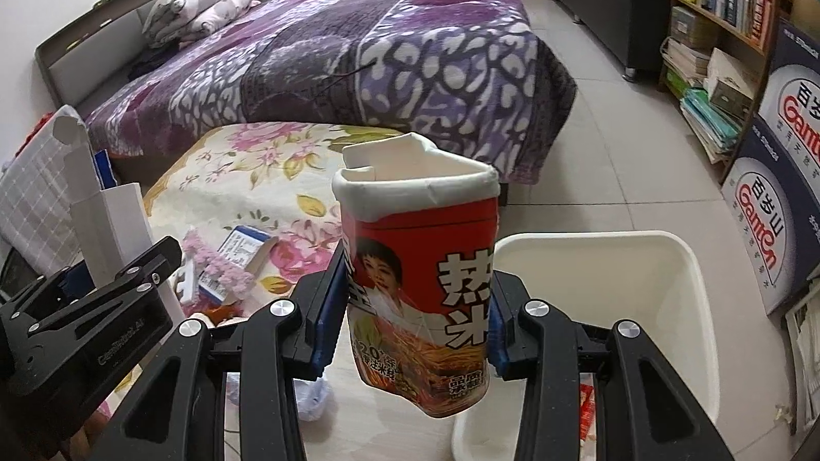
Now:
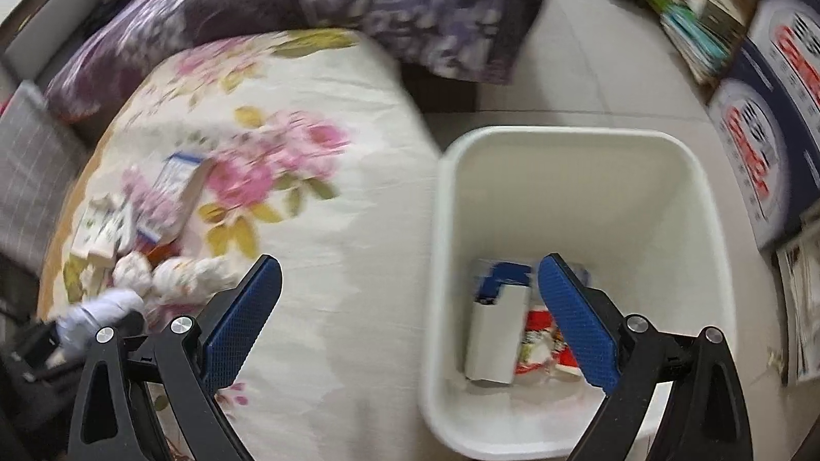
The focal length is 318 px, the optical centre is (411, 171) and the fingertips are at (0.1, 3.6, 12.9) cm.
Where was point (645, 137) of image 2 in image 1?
[648, 236]
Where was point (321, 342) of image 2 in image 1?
[373, 398]
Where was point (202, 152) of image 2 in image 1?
[265, 229]
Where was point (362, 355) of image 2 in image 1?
[407, 408]
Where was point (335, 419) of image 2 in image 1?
[379, 457]
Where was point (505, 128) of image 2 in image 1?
[530, 235]
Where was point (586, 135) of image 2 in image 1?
[598, 238]
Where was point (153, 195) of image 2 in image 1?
[219, 261]
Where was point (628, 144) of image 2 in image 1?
[633, 244]
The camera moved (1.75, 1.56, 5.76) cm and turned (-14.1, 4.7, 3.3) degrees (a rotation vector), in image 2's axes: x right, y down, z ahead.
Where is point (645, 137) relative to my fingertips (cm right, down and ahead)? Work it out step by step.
In image 1: (648, 236)
Lens distortion: too large to triangulate
Depth ≈ 20.6 cm
Right of the camera ≈ 19.0 cm
Down from the camera ≈ -2.7 cm
Offset = (right, down, depth) - fingertips = (19.0, -2.7, 20.6) - (0.1, 3.6, 12.9) = (18.9, -6.3, 7.7) cm
Between the fingers? no
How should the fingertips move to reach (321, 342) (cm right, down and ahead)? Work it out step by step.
In image 1: (373, 398)
Lens distortion: too large to triangulate
Depth ≈ 16.8 cm
Right of the camera ≈ -5.5 cm
Down from the camera ≈ 10.4 cm
Offset = (right, down, depth) - fingertips = (-5.5, 10.4, 16.8) - (0.1, 3.6, 12.9) = (-5.6, 6.8, 3.9) cm
Between the fingers? no
